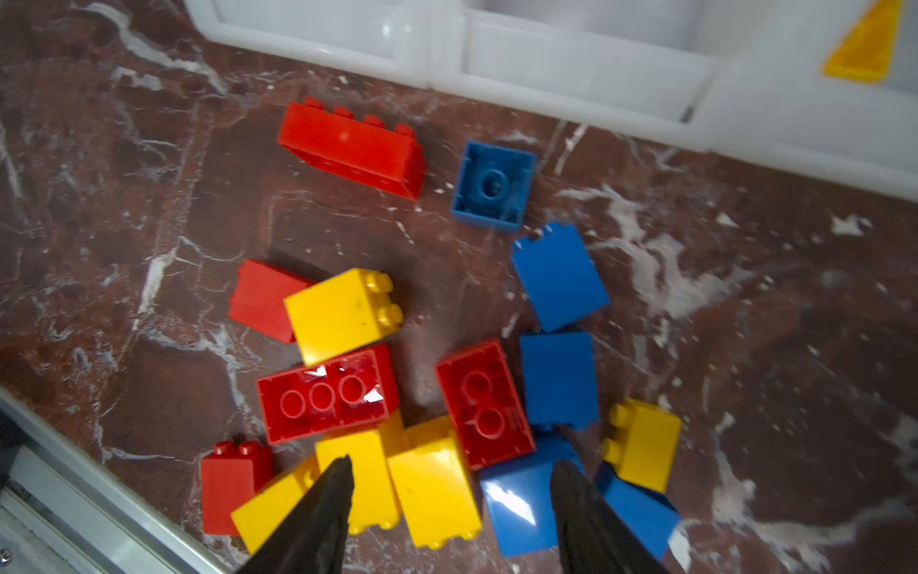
An arrow drawn on the photo from the long red lego at <349, 148> to the blue brick at <552, 264> points which way horizontally, left or right? right
If the image were flipped so that up becomes down, which side of the blue brick at <552, 264> would the long red lego at <349, 148> be on, right or left? left
For a viewer looking at a mirror reflection of this photo, which item sits on the left-hand side, the yellow brick at <342, 314> or the blue lego at <495, 174>? the blue lego
Would 'it's to the right of the blue lego at <495, 174>' be a correct hint for locating the yellow brick at <342, 314> in this photo? no
